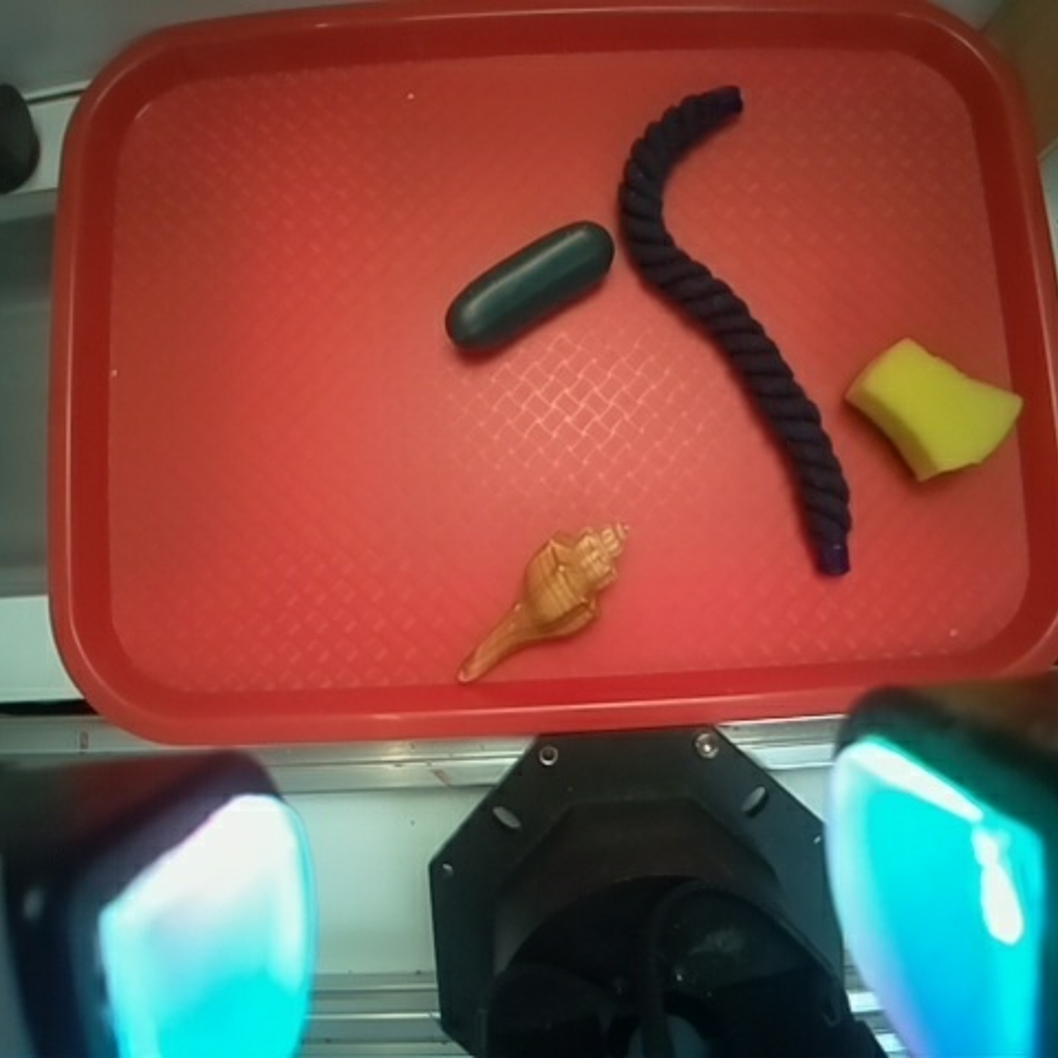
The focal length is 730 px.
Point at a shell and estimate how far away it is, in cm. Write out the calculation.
Pixel: (549, 600)
Edge pixels: (520, 590), (581, 629)
Size in the image = √((581 − 520)² + (629 − 590)²) = 72 px
Real size ≈ 2.7 cm
Distance = focal length × real size ÷ size in the image = 730 × 2.7 ÷ 72 = 27.4 cm
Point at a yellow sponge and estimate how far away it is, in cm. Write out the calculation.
Pixel: (933, 408)
Edge pixels: (883, 353), (988, 458)
Size in the image = √((988 − 883)² + (458 − 353)²) = 148 px
Real size ≈ 5.6 cm
Distance = focal length × real size ÷ size in the image = 730 × 5.6 ÷ 148 = 27.6 cm
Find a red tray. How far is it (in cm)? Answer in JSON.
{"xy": [126, 439], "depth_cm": 29.1}
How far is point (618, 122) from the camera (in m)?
0.30
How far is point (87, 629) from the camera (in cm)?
27.5
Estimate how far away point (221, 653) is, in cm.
28.6
